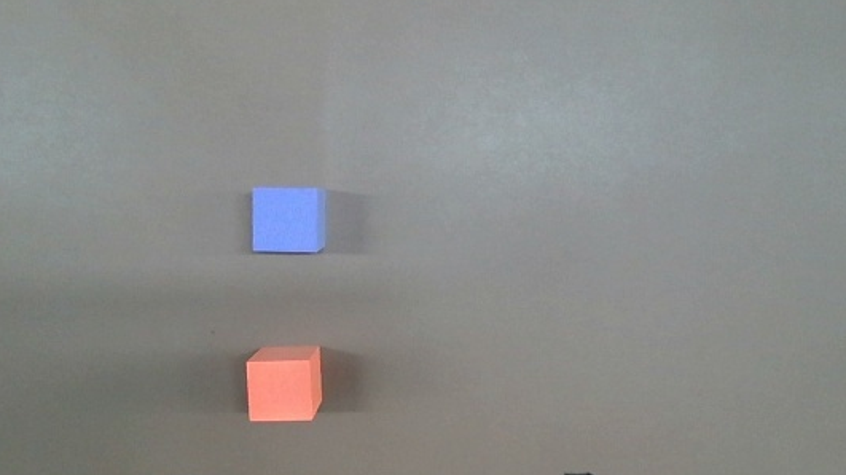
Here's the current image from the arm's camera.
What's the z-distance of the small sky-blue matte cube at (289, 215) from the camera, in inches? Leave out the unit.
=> 22
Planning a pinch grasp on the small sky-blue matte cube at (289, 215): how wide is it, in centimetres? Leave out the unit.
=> 7
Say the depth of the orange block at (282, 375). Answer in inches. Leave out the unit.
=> 23
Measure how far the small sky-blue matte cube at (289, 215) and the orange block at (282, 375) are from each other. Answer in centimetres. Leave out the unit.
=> 15
